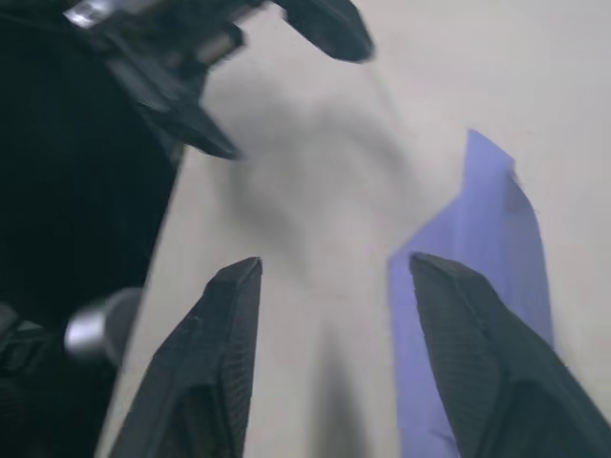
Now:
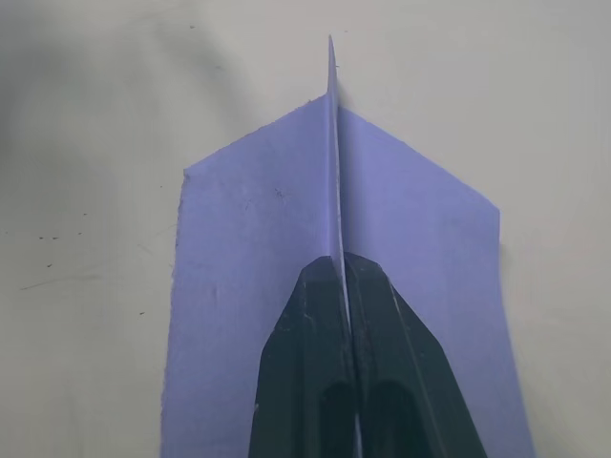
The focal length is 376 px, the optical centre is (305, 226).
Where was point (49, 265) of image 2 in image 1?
[301, 287]
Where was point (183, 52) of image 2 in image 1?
[381, 119]
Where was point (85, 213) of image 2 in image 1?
[324, 250]
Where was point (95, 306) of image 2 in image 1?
[338, 322]
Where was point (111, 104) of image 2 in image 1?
[330, 164]
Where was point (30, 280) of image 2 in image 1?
[290, 296]
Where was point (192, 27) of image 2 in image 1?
[386, 97]
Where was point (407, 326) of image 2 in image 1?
on the gripper
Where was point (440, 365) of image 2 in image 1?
on the gripper
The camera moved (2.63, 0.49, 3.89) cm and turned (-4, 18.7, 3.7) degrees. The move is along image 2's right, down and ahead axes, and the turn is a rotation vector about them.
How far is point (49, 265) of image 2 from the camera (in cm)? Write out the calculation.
Same point in image 1: (301, 287)
Lens distortion: small
Corrected for the turn = (301, 287) rotated by (4, -18.7, -3.7) degrees = (177, 267)
Disparity in x = 177 - 49 = 128 px
Pixels from centre = 177 - 305 = -128 px
Depth = (focal length * move right - pixels from centre * move ahead) / disparity = (376 * 2.63 - (-128) * 3.89) / 128 = (988.88 - (-497.92)) / 128 = 1486.8 / 128 = 11.6 cm
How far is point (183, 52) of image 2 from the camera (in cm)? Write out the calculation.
Same point in image 1: (381, 119)
Lens distortion: small
Corrected for the turn = (381, 119) rotated by (4, -18.7, -3.7) degrees = (249, 90)
Disparity in x = 249 - 183 = 66 px
Pixels from centre = 249 - 305 = -56 px
Depth = (focal length * move right - pixels from centre * move ahead) / disparity = (376 * 2.63 - (-56) * 3.89) / 66 = (988.88 - (-217.84)) / 66 = 1206.72 / 66 = 18.3 cm
